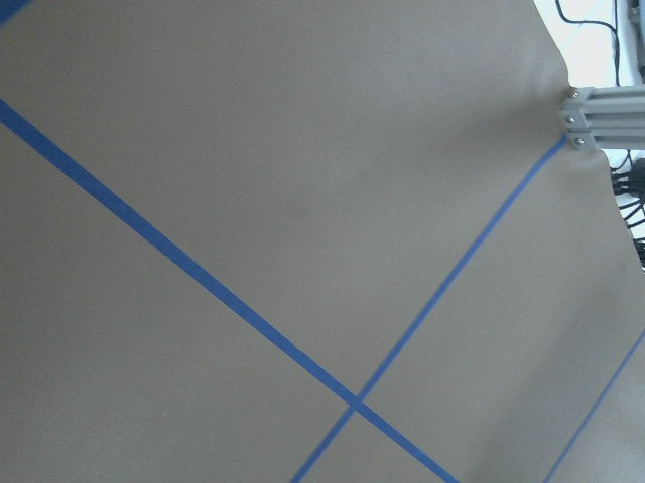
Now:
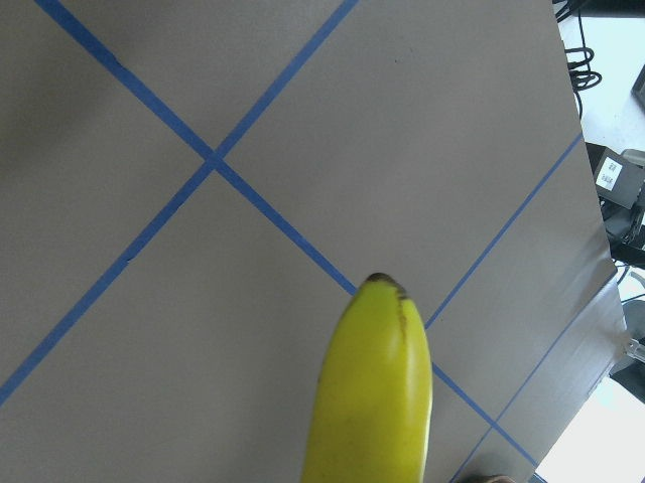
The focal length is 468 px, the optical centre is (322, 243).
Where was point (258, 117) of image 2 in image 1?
[392, 364]
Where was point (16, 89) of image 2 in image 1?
[227, 384]
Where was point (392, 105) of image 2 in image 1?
[496, 329]
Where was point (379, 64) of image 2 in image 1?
[484, 302]
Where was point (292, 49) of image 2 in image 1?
[419, 308]
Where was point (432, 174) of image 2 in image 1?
[531, 377]
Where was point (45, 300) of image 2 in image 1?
out of view
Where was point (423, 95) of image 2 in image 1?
[521, 315]
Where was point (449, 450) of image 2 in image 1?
out of view
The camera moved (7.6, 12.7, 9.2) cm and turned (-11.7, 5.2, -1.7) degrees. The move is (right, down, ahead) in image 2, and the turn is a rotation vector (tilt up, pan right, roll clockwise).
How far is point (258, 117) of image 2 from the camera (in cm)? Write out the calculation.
In image 1: (392, 364)
Lens distortion: small
With the camera's turn undone = (392, 364) rotated by (11.7, -5.2, 1.7) degrees = (345, 266)
Disparity in y = 266 - 117 = 149 px
Pixels from centre = 266 - 243 = 23 px
Depth = (focal length * move down - pixels from centre * move ahead) / disparity = (468 * 12.7 - 23 * 9.2) / 149 = (5943.6 - 211.6) / 149 = 5732 / 149 = 38.5 cm
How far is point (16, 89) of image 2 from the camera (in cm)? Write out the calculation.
In image 1: (227, 384)
Lens distortion: small
With the camera's turn undone = (227, 384) rotated by (11.7, -5.2, 1.7) degrees = (184, 283)
Disparity in y = 283 - 89 = 194 px
Pixels from centre = 283 - 243 = 40 px
Depth = (focal length * move down - pixels from centre * move ahead) / disparity = (468 * 12.7 - 40 * 9.2) / 194 = (5943.6 - 368) / 194 = 5575.6 / 194 = 28.7 cm
